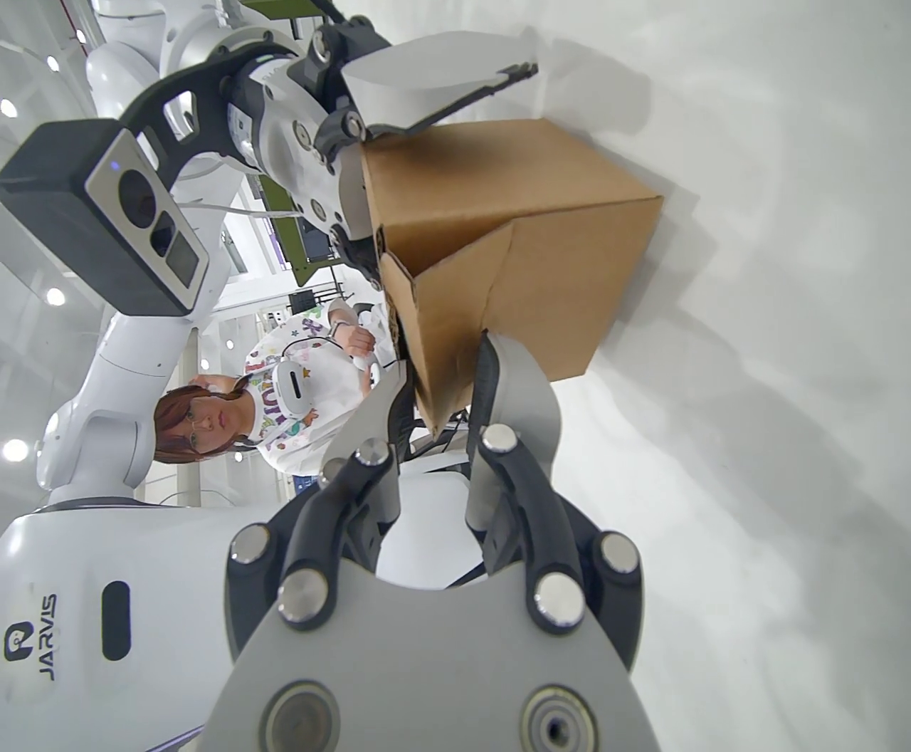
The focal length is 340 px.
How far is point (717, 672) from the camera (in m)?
0.137
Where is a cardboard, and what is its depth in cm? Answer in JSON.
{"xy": [507, 228], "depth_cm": 9.3}
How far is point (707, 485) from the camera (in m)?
0.120
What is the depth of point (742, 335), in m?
0.094
